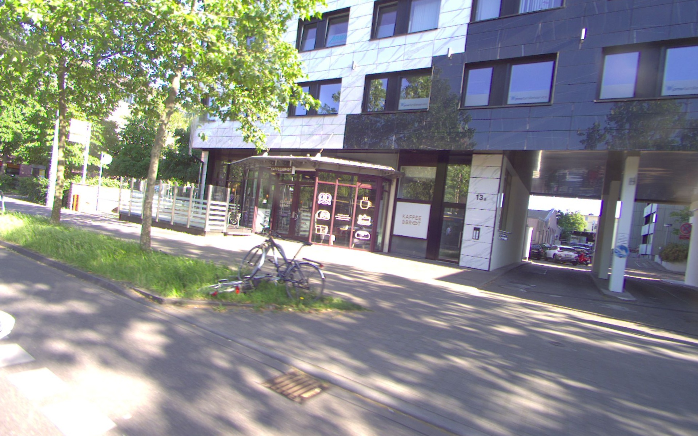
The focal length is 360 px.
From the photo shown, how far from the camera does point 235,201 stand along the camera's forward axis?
23.5 meters

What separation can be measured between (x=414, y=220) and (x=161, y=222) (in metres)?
11.4

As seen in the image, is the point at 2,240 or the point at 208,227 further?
the point at 208,227

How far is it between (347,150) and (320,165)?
7.32 feet

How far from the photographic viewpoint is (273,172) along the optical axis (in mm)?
15839

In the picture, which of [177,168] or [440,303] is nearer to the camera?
[440,303]

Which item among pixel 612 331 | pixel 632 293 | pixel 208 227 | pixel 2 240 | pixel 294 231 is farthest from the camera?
pixel 294 231

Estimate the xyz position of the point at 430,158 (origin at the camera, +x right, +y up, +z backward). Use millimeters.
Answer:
(3316, 2738, -14832)

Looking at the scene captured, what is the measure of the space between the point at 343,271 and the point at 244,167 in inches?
449

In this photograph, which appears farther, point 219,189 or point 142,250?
point 219,189

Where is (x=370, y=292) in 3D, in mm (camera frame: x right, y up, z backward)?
(415, -1310, -7575)

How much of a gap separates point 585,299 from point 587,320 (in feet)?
11.1

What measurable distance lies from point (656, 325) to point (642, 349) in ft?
8.53

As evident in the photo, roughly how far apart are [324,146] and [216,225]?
5951 mm

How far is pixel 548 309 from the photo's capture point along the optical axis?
787 cm

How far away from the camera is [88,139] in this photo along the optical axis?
72.6 ft

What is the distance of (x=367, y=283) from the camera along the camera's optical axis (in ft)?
27.7

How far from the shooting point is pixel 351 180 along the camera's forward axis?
1487 centimetres

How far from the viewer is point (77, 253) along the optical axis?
6.64 m

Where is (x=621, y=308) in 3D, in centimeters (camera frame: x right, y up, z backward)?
(685, -196, -907)

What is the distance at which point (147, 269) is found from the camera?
628cm

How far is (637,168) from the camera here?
37.0 ft

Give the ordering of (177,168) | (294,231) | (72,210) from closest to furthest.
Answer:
(294,231), (72,210), (177,168)
